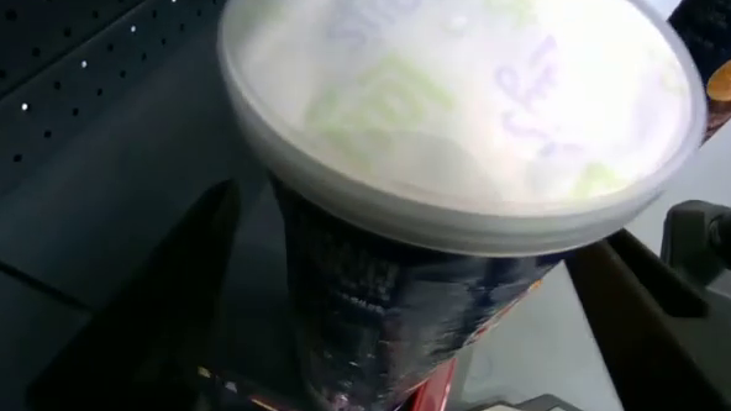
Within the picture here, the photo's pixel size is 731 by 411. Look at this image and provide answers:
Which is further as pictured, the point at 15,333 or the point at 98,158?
the point at 98,158

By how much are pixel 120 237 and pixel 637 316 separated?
27.7 centimetres

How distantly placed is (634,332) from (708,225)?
0.51 m

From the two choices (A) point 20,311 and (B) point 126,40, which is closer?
(A) point 20,311

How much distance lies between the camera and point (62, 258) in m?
0.25

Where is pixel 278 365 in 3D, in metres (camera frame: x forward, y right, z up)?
(0.226, -0.049, -0.090)

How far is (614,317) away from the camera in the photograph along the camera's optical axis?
9.4 centimetres

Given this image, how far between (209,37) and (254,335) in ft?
0.96

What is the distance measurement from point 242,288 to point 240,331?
2.7 cm

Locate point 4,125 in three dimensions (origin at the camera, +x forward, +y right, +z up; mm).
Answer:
(264, -232, 52)

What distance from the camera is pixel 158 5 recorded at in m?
0.32

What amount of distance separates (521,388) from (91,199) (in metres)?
1.13

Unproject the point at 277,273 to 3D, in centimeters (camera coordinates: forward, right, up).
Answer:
(25.7, -5.6, -4.3)

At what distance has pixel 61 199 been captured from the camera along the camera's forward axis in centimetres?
27.2

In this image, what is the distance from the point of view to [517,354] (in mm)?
1156

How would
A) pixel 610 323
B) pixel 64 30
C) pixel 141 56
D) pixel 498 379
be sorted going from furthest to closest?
1. pixel 498 379
2. pixel 141 56
3. pixel 64 30
4. pixel 610 323

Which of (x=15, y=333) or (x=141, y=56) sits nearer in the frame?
(x=15, y=333)

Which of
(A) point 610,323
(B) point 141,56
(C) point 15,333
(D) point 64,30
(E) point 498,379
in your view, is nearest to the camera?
(A) point 610,323

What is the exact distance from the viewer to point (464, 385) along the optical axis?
1.07m

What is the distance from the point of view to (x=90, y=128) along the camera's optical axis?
31.2 cm

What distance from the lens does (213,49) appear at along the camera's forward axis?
38.2 cm

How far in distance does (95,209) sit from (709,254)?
588 millimetres

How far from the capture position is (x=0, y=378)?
0.21 m
